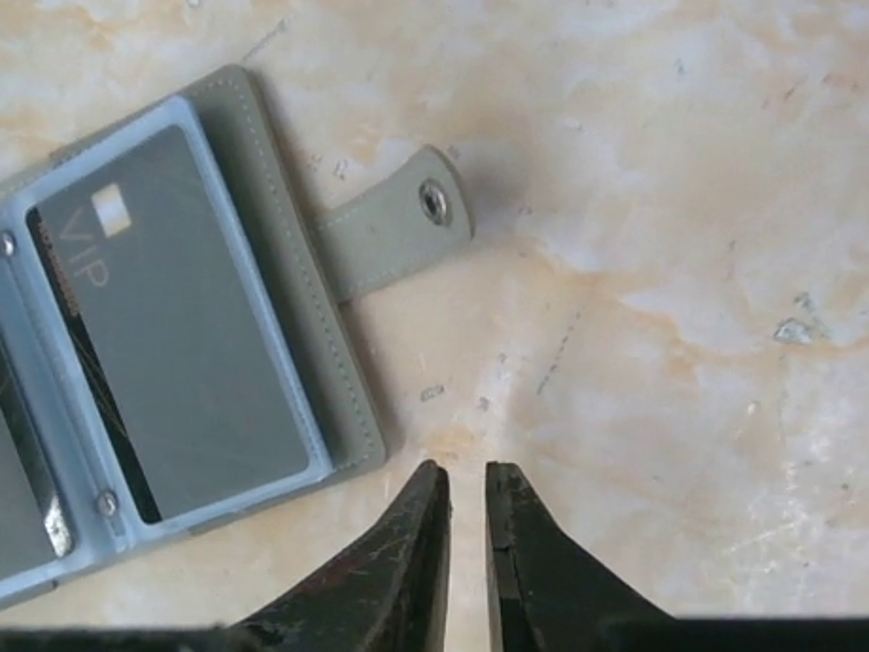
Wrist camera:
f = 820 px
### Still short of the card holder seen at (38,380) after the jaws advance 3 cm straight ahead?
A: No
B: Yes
B

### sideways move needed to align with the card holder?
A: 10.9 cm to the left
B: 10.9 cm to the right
A

